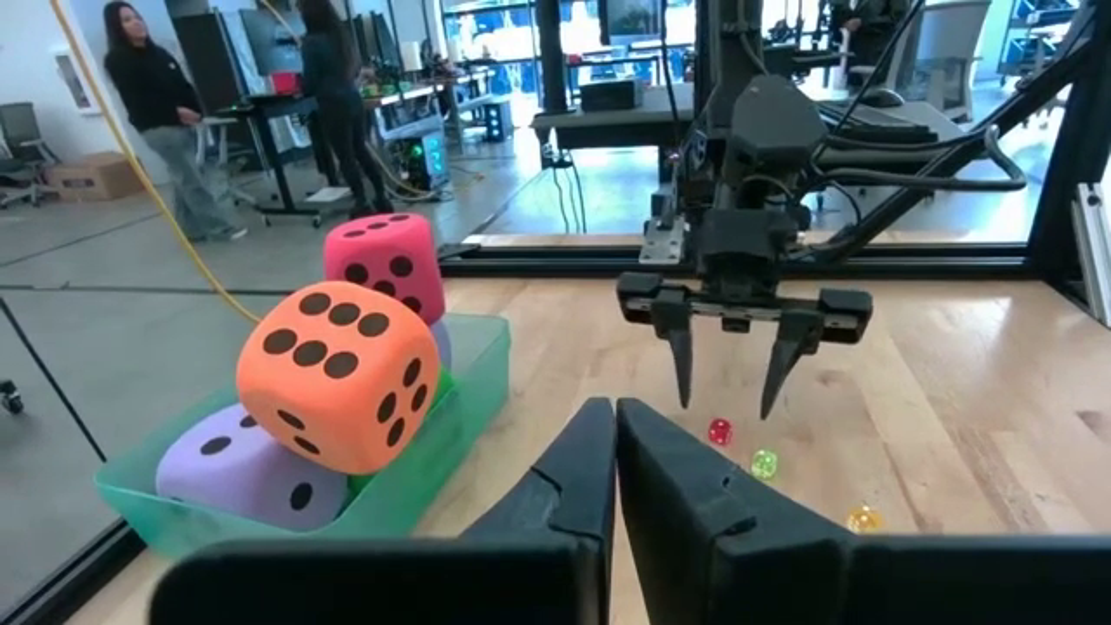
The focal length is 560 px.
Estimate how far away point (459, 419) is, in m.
0.417
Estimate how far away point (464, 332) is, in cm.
50.2
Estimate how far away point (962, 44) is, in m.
3.323
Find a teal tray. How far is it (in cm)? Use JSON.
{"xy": [179, 528], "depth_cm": 33.3}
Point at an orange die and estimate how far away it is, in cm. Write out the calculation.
Location: (337, 374)
Opposite edges: (254, 330), (425, 416)
Apparent span = √((425 - 254)² + (416 - 330)²) = 191 px
Actual span ≈ 10.1 cm
Depth = focal length × actual span / apparent span = 560 × 10.1 / 191 = 29.6 cm
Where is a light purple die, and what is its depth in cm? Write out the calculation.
Location: (230, 469)
Opposite edges: (175, 444), (346, 488)
Apparent span = √((346 - 175)² + (488 - 444)²) = 177 px
Actual span ≈ 10.5 cm
Depth = focal length × actual span / apparent span = 560 × 10.5 / 177 = 33.2 cm
